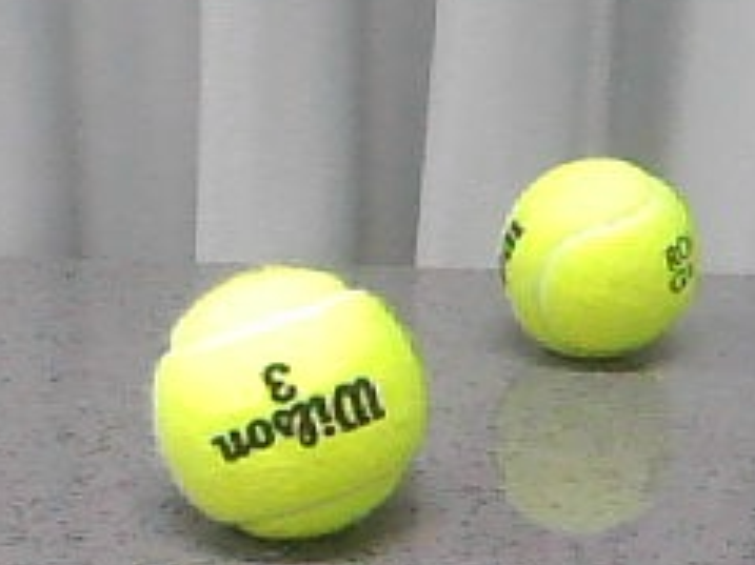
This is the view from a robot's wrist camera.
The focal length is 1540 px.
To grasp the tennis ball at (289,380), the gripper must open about 68 mm.
